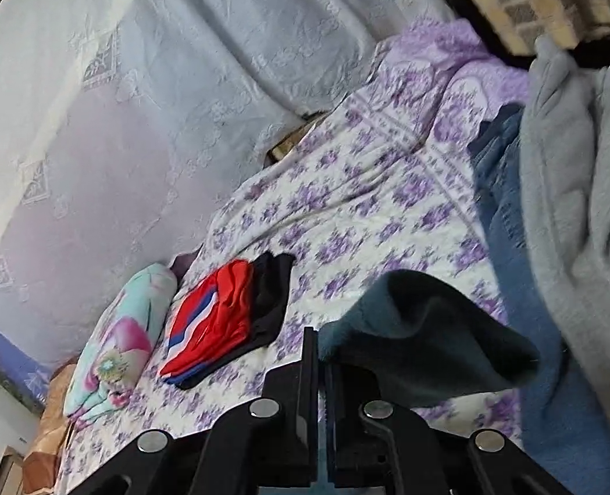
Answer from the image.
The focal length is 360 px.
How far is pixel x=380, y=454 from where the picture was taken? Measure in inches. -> 2.7 in.
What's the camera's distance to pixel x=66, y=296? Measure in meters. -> 1.041 m.
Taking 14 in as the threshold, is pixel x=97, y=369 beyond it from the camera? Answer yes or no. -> Yes.
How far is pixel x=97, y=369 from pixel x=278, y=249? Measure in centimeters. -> 50.9 cm.
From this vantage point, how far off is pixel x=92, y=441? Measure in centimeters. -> 67.9 cm.
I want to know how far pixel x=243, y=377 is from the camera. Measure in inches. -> 18.9 in.
